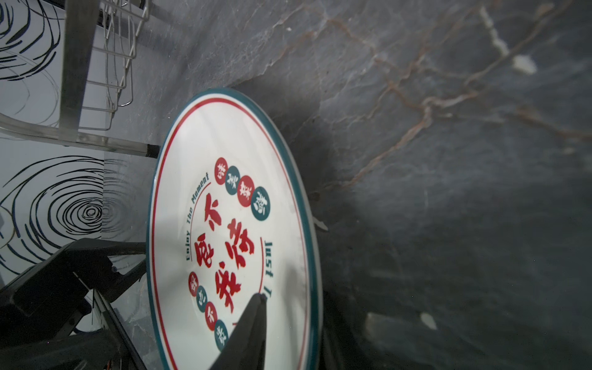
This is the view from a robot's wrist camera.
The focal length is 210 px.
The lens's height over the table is 0.085 meters.
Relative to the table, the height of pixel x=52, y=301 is 0.084 meters.
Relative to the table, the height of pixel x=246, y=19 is 0.000 meters.
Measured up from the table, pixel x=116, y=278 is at 0.040 meters.
